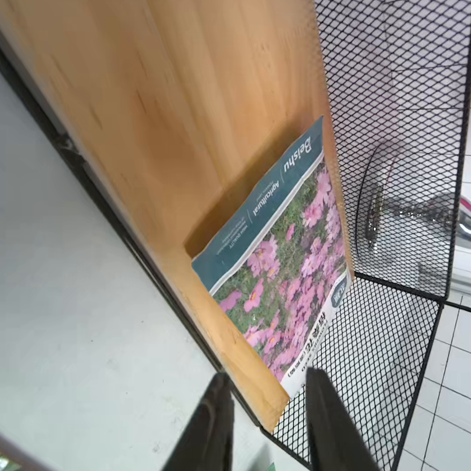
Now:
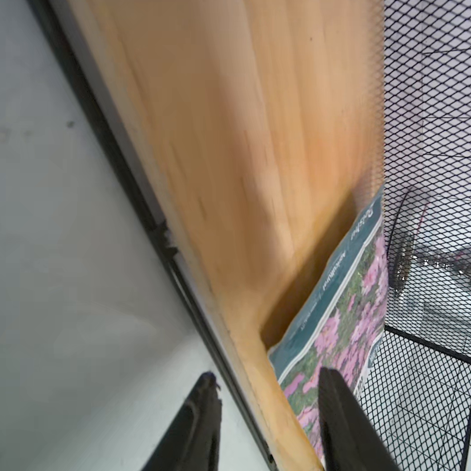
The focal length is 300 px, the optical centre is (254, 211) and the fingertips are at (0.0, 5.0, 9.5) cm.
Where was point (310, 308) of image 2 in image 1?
[239, 229]
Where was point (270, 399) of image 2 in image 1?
[207, 310]
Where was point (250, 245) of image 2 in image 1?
[161, 161]
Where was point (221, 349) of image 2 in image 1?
[149, 257]
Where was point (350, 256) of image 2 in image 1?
[285, 187]
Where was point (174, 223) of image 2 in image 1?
[71, 131]
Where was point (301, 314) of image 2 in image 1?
[225, 231]
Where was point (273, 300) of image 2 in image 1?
[197, 217]
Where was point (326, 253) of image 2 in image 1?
[256, 180]
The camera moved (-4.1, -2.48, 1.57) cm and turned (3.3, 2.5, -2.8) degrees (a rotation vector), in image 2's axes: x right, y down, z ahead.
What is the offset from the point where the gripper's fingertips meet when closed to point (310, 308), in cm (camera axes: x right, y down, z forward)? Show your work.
Match in image 1: (239, 229)
Lens distortion: small
Corrected for the turn = (239, 229) rotated by (-3.3, -2.5, 2.8) degrees = (224, 245)
Shift in x = 224 − 310 = -86 px
Pixels from centre = 224 − 254 = -30 px
Depth = (focal length × move right − pixels from centre × move ahead) ÷ shift = (300 × (-4.1) − (-30) × 1.57) ÷ (-86) = (-1230 − (-47.1)) ÷ (-86) = -1182.9 ÷ (-86) = 13.8 cm
Right of the camera ≈ 2.5 cm
Down from the camera ≈ 4.2 cm
Offset = (right, down, depth) − fingertips = (2.5, 4.2, 13.8) − (0.0, 5.0, 9.5) = (2.5, -0.8, 4.3) cm
Would closing now pinch that exact spot? no
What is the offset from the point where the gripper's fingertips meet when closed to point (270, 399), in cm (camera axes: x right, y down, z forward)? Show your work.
Match in image 1: (207, 310)
Lens distortion: small
Corrected for the turn = (207, 310) rotated by (-3.3, -2.5, 2.8) degrees = (187, 328)
Shift in x = 187 − 270 = -83 px
Pixels from centre = 187 − 254 = -67 px
Depth = (focal length × move right − pixels from centre × move ahead) ÷ shift = (300 × (-4.1) − (-67) × 1.57) ÷ (-83) = (-1230 − (-105.19)) ÷ (-83) = -1124.81 ÷ (-83) = 13.6 cm
Right of the camera ≈ 0.7 cm
Down from the camera ≈ 8.0 cm
Offset = (right, down, depth) − fingertips = (0.7, 8.0, 13.6) − (0.0, 5.0, 9.5) = (0.7, 3.0, 4.1) cm
Would closing now pinch that exact spot? no
